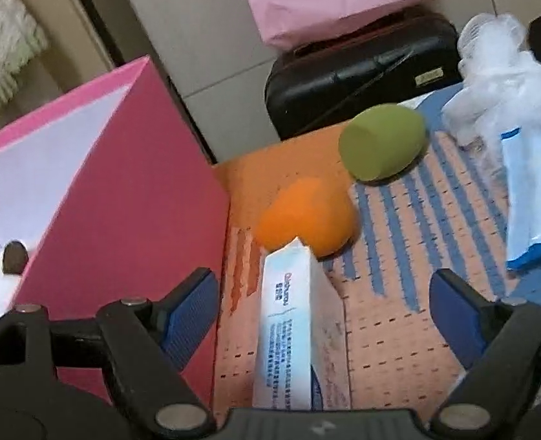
Question: Give me the depth of the spot at x=498, y=76. In inches, please.
Answer: 8.8

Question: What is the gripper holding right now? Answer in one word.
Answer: Nothing

Question: Need depth of the spot at x=4, y=283 from the camera. In inches, please.
Answer: 8.3

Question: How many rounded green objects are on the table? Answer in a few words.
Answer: Just one

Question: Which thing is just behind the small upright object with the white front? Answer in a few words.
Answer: The round orange object

